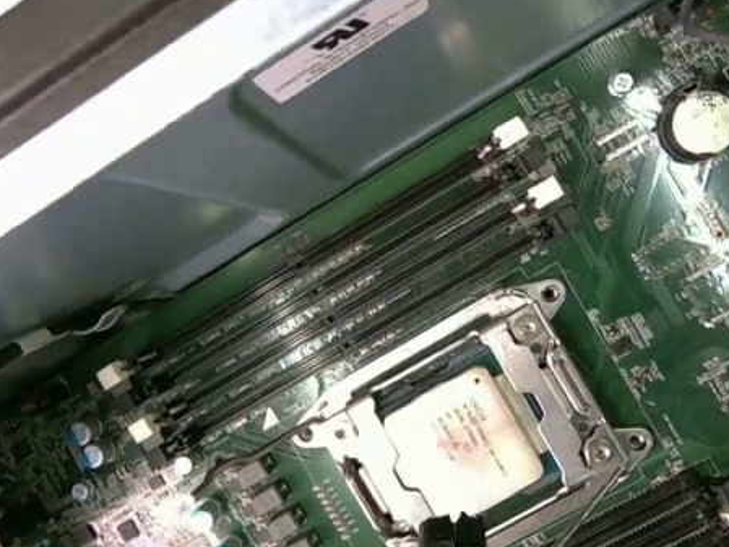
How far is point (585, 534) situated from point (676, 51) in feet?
0.516

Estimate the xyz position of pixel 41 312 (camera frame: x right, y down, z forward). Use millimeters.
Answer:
(-85, 10, 171)

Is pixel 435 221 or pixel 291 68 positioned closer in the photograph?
pixel 291 68

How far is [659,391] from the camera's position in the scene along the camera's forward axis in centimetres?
20.3

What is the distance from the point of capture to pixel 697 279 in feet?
0.659

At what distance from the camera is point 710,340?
0.659 ft

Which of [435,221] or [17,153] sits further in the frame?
[435,221]

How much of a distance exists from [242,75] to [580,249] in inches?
6.38

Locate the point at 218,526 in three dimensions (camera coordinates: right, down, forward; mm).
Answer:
(-51, 89, 224)

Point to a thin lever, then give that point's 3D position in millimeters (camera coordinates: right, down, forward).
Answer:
(580,523), at (71, 83, 208)

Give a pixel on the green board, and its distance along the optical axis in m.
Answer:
(710, 296), 0.201 m

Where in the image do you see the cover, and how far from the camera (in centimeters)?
(575, 404), 20.1 centimeters

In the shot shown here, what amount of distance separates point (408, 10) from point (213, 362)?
0.488 feet

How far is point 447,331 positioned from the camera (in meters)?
0.210

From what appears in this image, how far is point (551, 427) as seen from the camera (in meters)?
0.201

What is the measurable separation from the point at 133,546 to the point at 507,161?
18.6 cm

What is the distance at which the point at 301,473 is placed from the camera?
8.64 inches

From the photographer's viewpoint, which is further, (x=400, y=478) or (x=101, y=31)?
(x=400, y=478)

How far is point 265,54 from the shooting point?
0.214 feet

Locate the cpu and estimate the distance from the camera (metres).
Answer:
[465,432], 0.203 metres

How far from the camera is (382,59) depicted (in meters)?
0.121
